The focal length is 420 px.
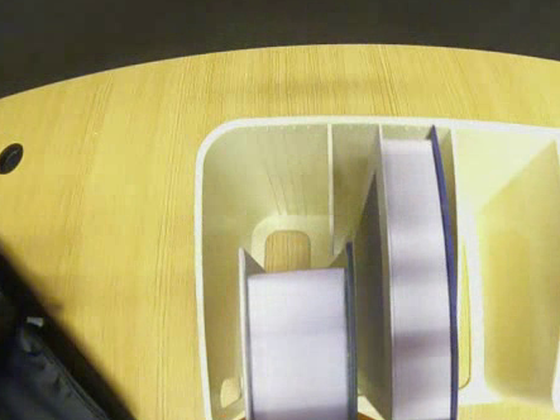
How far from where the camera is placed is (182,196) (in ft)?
1.486

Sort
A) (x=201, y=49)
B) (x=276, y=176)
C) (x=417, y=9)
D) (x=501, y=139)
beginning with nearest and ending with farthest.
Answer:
(x=501, y=139), (x=276, y=176), (x=417, y=9), (x=201, y=49)

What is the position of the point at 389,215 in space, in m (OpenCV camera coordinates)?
(0.053, 0.002, 0.190)

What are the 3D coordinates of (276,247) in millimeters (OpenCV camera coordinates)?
(-4, 42, 403)

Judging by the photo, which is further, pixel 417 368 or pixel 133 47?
pixel 133 47

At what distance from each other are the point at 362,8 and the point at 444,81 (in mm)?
158

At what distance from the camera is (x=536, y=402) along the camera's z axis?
238 millimetres

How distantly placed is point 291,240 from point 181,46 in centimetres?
33.5

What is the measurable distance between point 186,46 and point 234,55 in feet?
0.226

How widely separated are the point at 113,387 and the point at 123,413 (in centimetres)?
3.8

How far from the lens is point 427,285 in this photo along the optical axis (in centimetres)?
17.2

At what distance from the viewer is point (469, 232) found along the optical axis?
388 mm

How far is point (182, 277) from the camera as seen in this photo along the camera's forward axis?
0.418 meters

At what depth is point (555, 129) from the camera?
0.777ft

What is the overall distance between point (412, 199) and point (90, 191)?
1.353 ft

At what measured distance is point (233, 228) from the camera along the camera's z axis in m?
0.324

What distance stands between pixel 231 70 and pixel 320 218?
0.893 ft

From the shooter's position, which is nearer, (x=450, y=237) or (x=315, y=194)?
(x=450, y=237)

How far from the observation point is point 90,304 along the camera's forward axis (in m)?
0.417

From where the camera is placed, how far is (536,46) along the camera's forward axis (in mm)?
429

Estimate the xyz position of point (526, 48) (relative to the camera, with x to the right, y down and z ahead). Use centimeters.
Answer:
(33.2, -26.4, 44.2)

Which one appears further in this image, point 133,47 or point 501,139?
point 133,47

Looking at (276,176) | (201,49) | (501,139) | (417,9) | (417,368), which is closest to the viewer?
(417,368)
